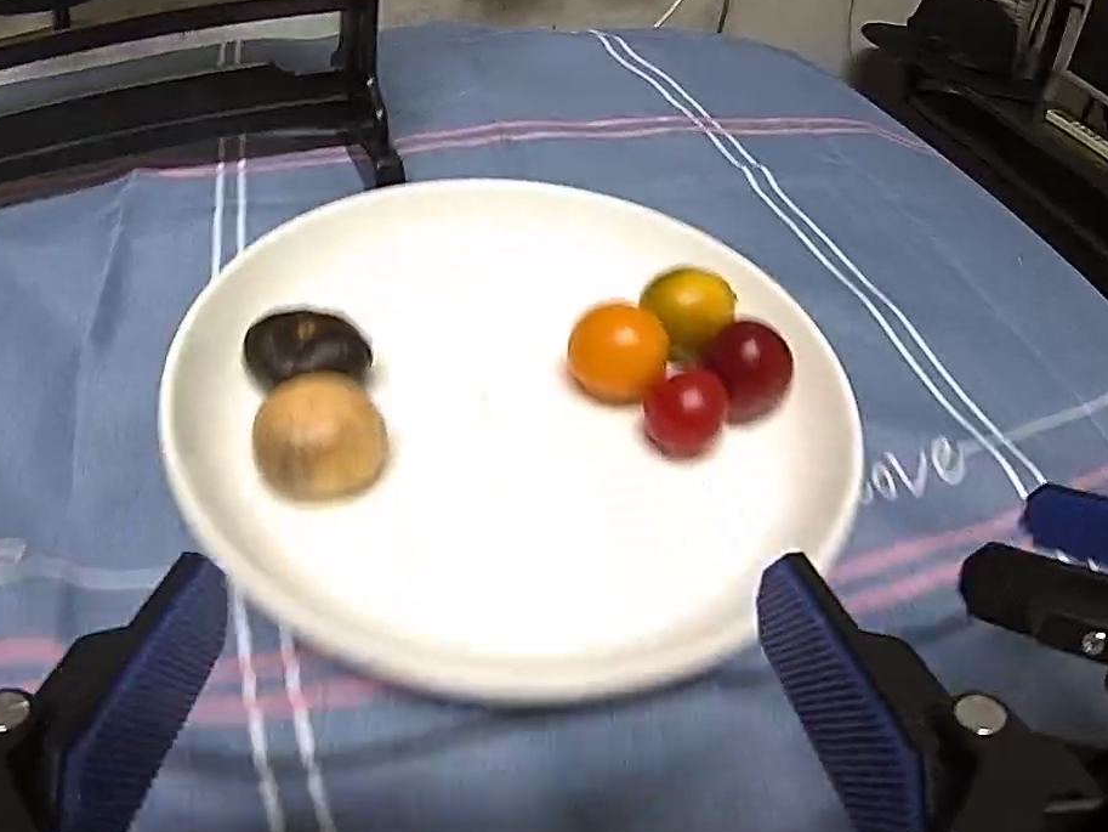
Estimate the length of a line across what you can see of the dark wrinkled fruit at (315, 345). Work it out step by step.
Physical span ~ 4.7 cm
Edges: (242, 352), (366, 341)
Span in the image = sqrt((366 - 242)**2 + (352 - 341)**2) = 124 px
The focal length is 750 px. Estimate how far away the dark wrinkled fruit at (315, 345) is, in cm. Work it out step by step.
Distance from the camera = focal length * physical span / span in the image = 750 * 4.7 / 124 = 28.4 cm
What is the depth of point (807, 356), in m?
0.288
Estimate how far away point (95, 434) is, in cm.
26.1
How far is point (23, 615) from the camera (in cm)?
19.0
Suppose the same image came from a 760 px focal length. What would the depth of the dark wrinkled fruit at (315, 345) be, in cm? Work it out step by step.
Distance from the camera = focal length * physical span / span in the image = 760 * 4.7 / 124 = 28.8 cm
